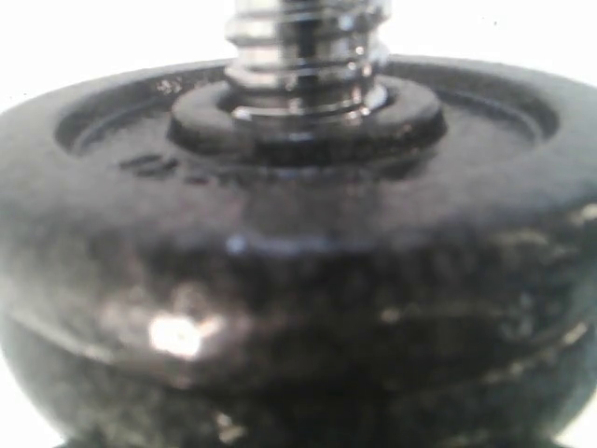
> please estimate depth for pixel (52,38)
19.6 centimeters
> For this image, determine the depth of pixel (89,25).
19.5 centimeters
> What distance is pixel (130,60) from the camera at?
19.2 centimeters
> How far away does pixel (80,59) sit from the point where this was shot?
19.5 centimeters
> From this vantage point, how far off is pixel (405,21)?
18.7 centimeters
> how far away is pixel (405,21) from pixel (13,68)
16.6 centimeters
